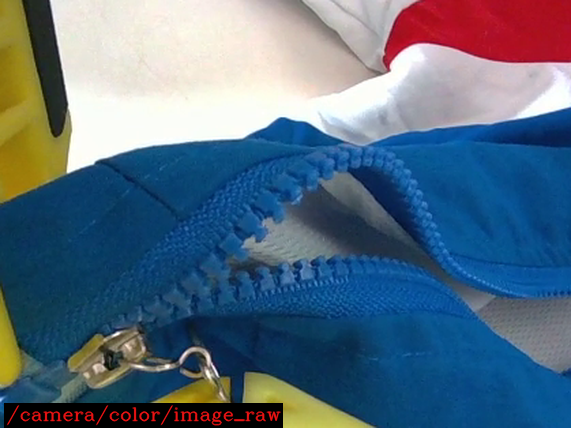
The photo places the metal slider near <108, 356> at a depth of 8.0 centimetres.
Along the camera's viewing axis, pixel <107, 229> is 7.9 centimetres out.
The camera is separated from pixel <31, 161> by 7.7 centimetres.
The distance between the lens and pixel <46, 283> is 7.4 centimetres.
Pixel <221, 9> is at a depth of 28.5 centimetres.
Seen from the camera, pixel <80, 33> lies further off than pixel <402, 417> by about 13.1 centimetres.
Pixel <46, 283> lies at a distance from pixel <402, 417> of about 9.5 centimetres.
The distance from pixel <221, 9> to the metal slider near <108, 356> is 24.4 centimetres.
